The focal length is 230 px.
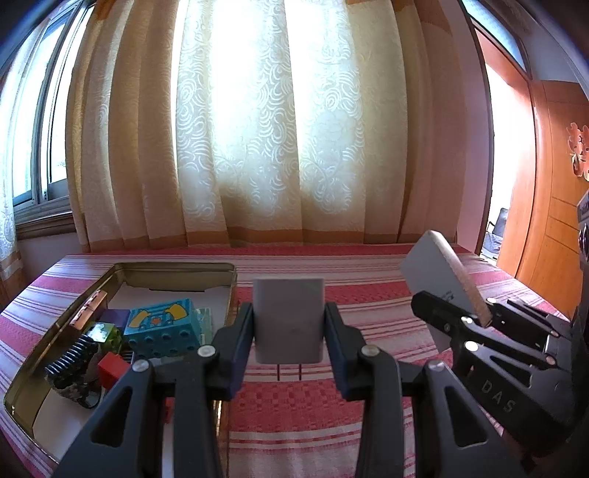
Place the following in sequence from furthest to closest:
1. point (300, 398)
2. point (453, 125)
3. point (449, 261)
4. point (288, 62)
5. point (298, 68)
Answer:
point (453, 125)
point (298, 68)
point (288, 62)
point (300, 398)
point (449, 261)

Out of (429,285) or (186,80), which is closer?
(429,285)

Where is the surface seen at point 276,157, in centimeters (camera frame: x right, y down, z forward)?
(-2.2, -17.8, 40.1)

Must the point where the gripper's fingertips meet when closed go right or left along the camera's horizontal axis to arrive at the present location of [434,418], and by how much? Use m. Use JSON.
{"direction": "right", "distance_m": 0.043}

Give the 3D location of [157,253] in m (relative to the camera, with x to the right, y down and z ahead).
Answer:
(-0.279, 0.005, 0.426)

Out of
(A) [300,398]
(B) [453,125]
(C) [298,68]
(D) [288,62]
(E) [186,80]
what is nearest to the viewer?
(A) [300,398]

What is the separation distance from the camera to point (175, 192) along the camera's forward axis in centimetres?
40.3

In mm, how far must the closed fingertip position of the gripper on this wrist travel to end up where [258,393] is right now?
98

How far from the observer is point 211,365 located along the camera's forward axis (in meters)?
0.07

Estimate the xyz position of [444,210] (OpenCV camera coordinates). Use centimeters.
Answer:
(44.7, -11.7, 52.1)

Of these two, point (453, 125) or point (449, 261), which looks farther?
point (453, 125)

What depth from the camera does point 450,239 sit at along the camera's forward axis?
57.4cm

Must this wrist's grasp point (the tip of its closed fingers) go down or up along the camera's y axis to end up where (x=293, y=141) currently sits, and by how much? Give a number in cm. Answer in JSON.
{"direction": "up", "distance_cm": 24.5}

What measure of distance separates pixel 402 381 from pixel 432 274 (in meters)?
0.09

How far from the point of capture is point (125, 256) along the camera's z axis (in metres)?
0.40

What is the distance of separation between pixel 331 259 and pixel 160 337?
350 mm

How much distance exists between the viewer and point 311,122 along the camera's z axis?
40.6 centimetres

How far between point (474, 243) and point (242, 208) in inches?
34.22

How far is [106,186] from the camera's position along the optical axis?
354mm

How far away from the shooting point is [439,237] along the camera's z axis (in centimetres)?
12.9

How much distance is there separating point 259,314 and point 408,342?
0.20 meters

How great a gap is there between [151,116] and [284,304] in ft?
1.45

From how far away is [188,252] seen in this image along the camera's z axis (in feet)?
1.44

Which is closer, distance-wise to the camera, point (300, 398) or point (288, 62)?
point (300, 398)

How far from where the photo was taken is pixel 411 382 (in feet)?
0.20

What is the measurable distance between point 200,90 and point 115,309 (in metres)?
0.39

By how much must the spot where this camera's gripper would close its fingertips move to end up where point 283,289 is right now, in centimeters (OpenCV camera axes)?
(-0.2, -1.6, -2.2)
